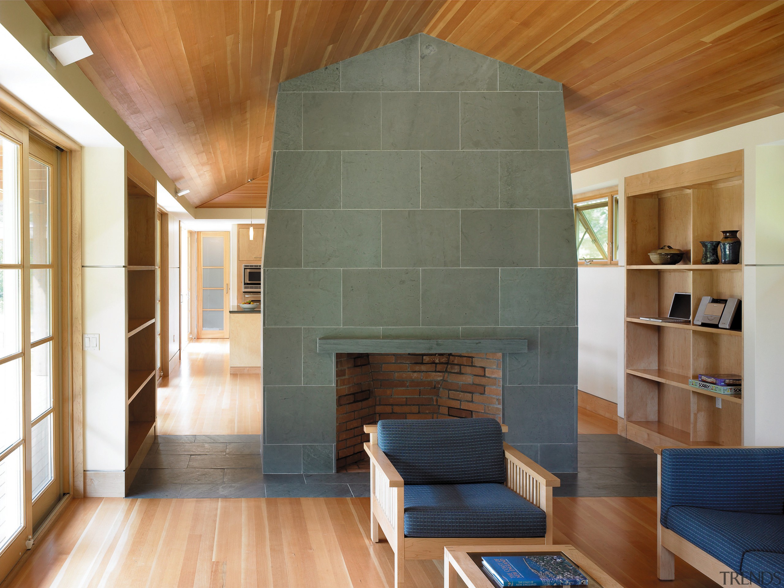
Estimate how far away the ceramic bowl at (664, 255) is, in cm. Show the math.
Opposite edges: (648, 253), (683, 253)
Real size ~ 30.1 cm
Apparent size = 683 - 648 = 35 px
Focal length ~ 610 px
Distance from the camera = focal length * real size / apparent size = 610 * 30.1 / 35 = 524.6 cm
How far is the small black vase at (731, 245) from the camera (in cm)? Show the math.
Opposite edges: (730, 230), (729, 263)
Real size ~ 24.5 cm
Apparent size = sqrt((730 - 729)**2 + (263 - 230)**2) = 33 px
Distance from the camera = focal length * real size / apparent size = 610 * 24.5 / 33 = 452.9 cm
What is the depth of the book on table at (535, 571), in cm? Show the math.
Opposite edges: (485, 571), (580, 570)
Real size ~ 33.3 cm
Apparent size = sqrt((580 - 485)**2 + (571 - 570)**2) = 95 px
Distance from the camera = focal length * real size / apparent size = 610 * 33.3 / 95 = 213.8 cm
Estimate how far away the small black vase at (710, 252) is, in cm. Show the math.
Opposite edges: (710, 240), (710, 264)
Real size ~ 18.1 cm
Apparent size = 264 - 240 = 24 px
Distance from the camera = focal length * real size / apparent size = 610 * 18.1 / 24 = 460.0 cm
